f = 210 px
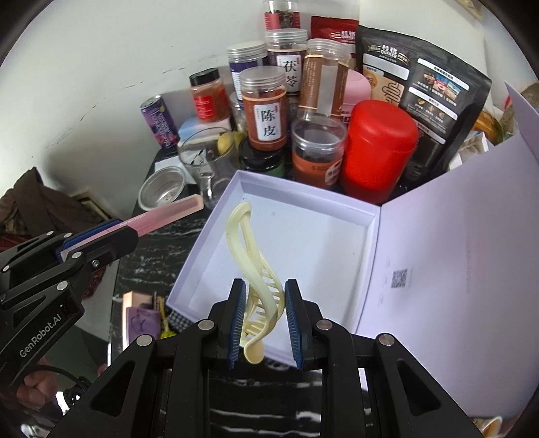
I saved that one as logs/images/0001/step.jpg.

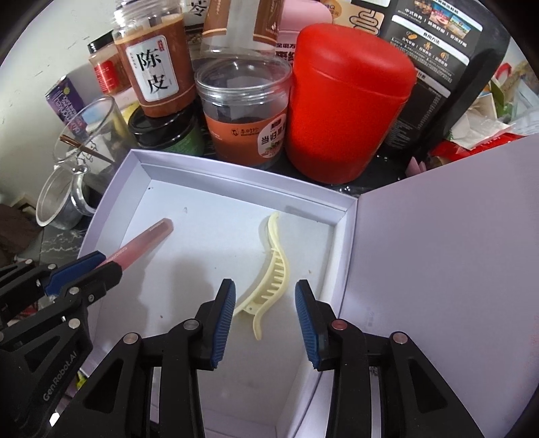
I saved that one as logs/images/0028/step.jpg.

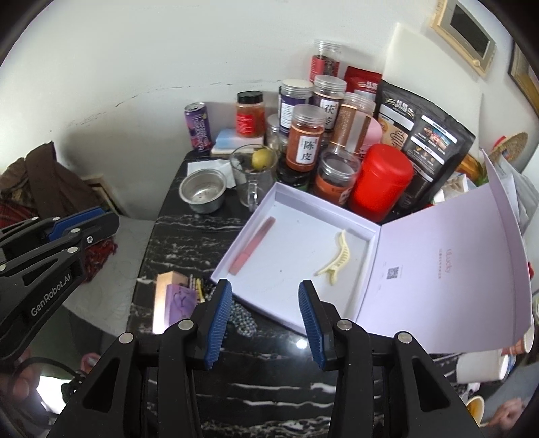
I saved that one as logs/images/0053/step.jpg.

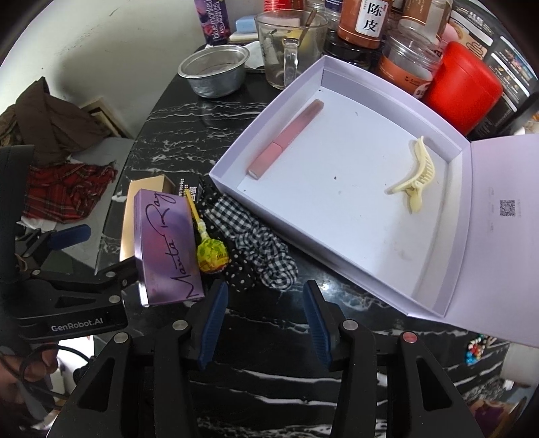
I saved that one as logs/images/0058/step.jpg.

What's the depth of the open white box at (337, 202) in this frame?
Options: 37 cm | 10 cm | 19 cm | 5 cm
19 cm
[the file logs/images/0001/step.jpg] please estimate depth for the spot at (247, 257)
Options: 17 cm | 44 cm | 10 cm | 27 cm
10 cm
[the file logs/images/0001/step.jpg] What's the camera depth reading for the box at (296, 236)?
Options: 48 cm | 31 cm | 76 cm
31 cm
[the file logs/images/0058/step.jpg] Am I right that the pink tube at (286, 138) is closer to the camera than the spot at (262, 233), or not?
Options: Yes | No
No
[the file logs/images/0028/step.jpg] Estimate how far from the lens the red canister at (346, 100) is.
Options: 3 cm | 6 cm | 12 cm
12 cm
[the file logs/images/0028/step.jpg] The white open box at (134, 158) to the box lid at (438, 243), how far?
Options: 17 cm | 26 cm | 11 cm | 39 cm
26 cm
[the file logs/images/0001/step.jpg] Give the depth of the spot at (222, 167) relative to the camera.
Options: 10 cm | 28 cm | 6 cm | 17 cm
28 cm
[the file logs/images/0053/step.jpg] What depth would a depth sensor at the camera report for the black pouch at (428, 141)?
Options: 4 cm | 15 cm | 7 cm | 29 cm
29 cm
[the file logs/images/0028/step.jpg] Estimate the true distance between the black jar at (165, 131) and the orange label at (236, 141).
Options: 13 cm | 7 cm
7 cm
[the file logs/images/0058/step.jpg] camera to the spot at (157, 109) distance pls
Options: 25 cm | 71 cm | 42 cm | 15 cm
25 cm
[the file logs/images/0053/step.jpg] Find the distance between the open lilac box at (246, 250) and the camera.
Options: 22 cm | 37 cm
37 cm
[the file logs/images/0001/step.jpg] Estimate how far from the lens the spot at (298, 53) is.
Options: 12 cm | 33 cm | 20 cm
20 cm
